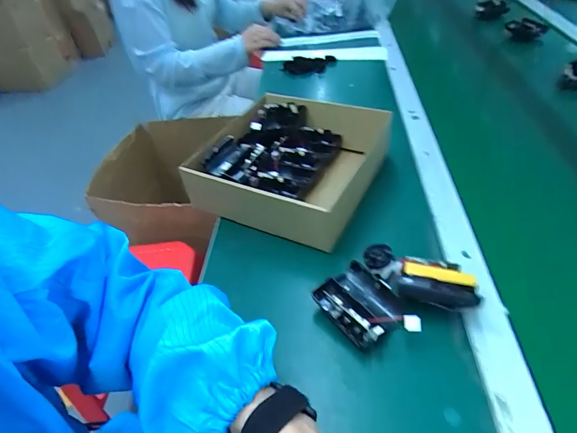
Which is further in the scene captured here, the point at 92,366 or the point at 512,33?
the point at 512,33

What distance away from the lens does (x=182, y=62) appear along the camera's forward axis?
1.035 meters

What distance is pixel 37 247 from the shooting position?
0.257 meters

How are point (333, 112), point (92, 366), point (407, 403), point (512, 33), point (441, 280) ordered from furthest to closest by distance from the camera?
point (512, 33) > point (333, 112) > point (441, 280) > point (407, 403) > point (92, 366)

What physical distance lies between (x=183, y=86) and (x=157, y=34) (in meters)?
0.148

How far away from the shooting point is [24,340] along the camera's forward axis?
0.741 feet

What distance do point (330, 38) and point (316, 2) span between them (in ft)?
0.577

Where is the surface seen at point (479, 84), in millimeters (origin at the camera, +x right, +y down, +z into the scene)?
(640, -442, 1235)

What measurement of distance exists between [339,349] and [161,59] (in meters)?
0.960

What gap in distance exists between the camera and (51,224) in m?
0.284

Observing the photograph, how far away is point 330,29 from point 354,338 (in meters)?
0.913

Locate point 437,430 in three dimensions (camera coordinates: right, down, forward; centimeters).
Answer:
(12.9, 18.5, 31.8)

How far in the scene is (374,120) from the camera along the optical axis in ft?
1.911

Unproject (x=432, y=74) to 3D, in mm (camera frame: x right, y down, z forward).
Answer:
(407, -402, 1041)

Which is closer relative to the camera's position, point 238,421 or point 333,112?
point 238,421

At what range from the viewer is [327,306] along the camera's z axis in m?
0.378

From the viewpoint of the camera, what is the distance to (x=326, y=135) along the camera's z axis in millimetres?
609

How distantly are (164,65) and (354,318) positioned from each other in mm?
949

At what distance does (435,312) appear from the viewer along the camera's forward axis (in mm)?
386

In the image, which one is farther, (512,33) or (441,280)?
(512,33)

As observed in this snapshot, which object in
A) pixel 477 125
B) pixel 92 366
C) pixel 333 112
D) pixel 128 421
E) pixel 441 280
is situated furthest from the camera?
pixel 477 125

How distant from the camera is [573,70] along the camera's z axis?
704mm

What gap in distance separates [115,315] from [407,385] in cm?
26.6
